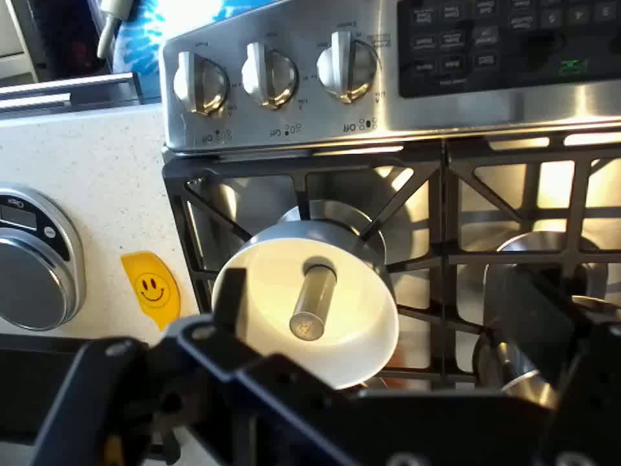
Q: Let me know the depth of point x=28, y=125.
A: 482 millimeters.
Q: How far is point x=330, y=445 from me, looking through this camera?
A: 74 millimeters.
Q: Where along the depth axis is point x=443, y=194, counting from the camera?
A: 437 millimeters.
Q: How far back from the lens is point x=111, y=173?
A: 492 millimeters.
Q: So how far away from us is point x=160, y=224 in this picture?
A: 512 millimeters.
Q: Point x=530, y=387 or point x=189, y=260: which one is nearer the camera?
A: Point x=530, y=387.
